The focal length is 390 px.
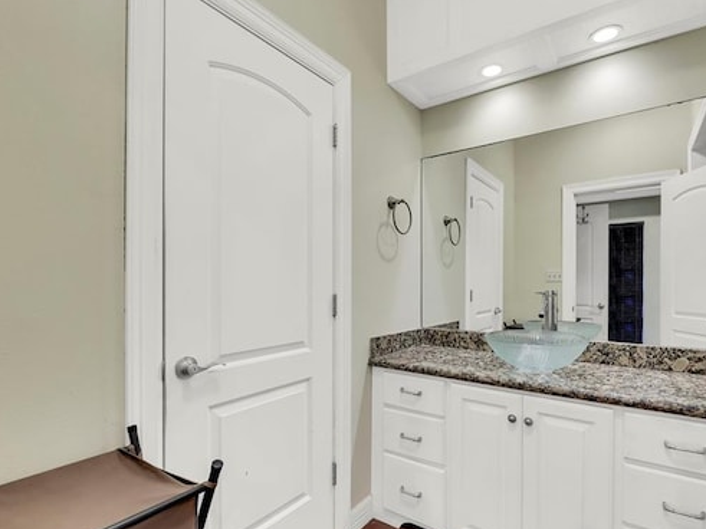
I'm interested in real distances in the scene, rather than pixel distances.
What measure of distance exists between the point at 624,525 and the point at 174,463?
5.12ft

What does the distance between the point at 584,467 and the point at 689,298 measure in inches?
37.1

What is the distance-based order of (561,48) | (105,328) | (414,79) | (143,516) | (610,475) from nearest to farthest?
(143,516), (105,328), (610,475), (561,48), (414,79)

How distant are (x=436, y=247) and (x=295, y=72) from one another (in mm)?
1268

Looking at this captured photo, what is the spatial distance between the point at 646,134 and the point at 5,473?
2.56 meters

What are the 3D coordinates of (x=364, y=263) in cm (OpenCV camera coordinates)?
(7, 0, 200)

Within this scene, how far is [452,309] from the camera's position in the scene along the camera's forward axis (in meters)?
2.36

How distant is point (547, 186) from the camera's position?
6.74ft

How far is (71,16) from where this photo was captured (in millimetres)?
1100

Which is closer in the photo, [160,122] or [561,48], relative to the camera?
[160,122]

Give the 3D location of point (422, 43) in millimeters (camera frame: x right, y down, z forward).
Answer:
(369, -1151, 2076)

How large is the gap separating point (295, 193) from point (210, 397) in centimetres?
85

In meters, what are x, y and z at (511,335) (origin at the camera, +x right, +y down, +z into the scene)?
(0.80, 0.36, 1.92)

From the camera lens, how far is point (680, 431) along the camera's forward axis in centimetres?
122

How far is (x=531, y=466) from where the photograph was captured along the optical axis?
1.51 m

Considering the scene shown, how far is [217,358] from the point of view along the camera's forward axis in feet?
4.54

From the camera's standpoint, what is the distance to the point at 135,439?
113cm

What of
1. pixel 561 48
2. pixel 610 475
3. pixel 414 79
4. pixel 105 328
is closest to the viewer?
pixel 105 328

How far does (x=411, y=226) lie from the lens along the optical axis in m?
2.35

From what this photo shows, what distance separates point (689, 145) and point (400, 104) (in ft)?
4.70

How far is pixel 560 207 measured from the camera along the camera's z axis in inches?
79.9

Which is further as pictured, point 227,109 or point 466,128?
point 466,128

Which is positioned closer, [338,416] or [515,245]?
[338,416]
